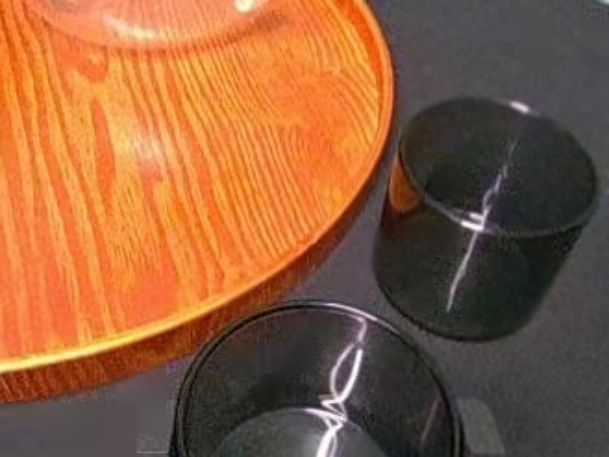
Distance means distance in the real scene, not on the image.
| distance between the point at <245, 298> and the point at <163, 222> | 2 inches. |
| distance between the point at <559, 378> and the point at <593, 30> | 9 inches. |
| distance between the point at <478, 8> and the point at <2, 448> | 13 inches. |
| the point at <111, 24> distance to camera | 13 inches. |
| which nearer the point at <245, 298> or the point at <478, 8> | The point at <245, 298>. |
